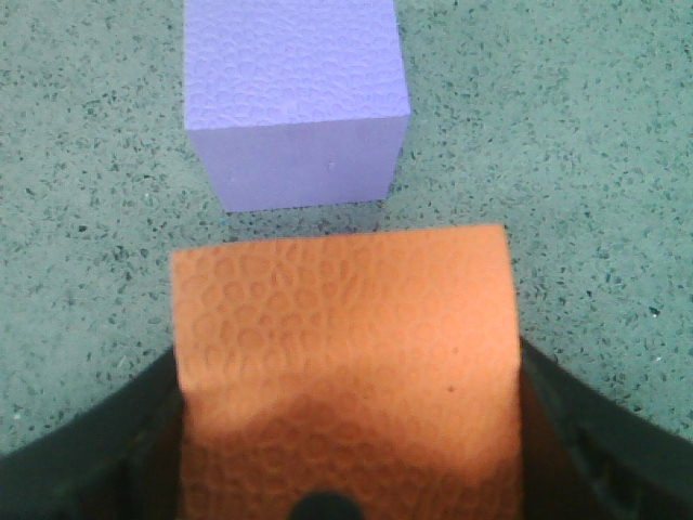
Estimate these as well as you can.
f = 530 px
Q: Depth check: which is nearer the camera, the point at (x=11, y=257) or the point at (x=36, y=33)? Use a full sentence.
A: The point at (x=11, y=257) and the point at (x=36, y=33) differ in depth, and the closer of them is the point at (x=11, y=257).
Q: In three-dimensional space, how far apart are the point at (x=75, y=424) and the point at (x=36, y=33)? Use a full sentence.
A: In the real scene, the point at (x=75, y=424) and the point at (x=36, y=33) are separated by 19.7 centimeters, point to point.
Q: From the point at (x=651, y=202), how far is the point at (x=582, y=351)? Use a full sentence.
A: As the crow flies, the point at (x=651, y=202) to the point at (x=582, y=351) is 6.5 centimeters.
